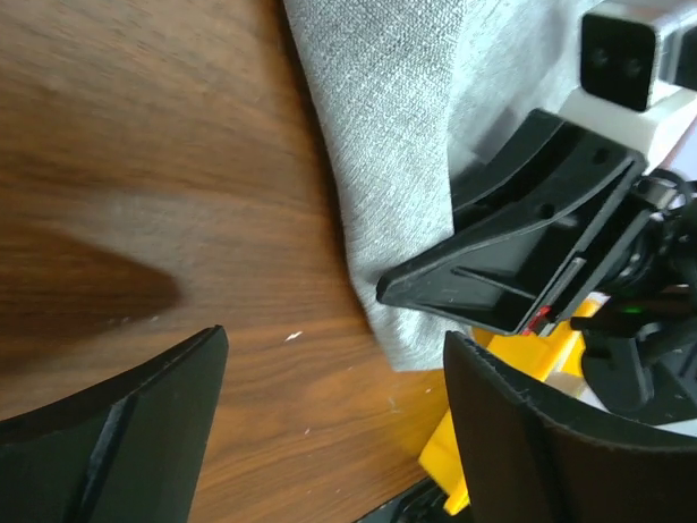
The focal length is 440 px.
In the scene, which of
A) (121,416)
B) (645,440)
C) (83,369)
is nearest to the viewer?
(645,440)

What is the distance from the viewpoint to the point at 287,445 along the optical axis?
25.6cm

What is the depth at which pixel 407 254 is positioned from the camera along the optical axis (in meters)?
0.186

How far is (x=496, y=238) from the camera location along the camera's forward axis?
187 mm

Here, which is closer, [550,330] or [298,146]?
[298,146]

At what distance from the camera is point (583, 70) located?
8.37 inches

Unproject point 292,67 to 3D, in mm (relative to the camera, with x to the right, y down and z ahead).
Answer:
(-18, -62, 141)

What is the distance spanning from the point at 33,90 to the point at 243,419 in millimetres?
163

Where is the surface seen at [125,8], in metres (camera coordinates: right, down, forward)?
(-0.052, -0.059, 0.103)

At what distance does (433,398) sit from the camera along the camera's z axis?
1.319 ft

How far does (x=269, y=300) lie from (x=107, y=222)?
75mm

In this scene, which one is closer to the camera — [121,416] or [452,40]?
[121,416]

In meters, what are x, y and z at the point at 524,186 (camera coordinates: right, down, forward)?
(0.084, -0.036, 0.209)

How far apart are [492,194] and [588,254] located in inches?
2.18

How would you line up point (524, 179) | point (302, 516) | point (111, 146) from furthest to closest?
point (302, 516) > point (524, 179) > point (111, 146)

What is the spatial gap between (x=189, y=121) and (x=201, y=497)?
18.6 centimetres

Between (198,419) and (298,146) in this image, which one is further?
(298,146)

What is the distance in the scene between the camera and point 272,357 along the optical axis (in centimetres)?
20.6

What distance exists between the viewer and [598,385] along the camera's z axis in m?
0.271

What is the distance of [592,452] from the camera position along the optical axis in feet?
0.188

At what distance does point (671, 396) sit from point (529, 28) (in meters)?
0.222

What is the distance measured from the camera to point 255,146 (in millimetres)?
145
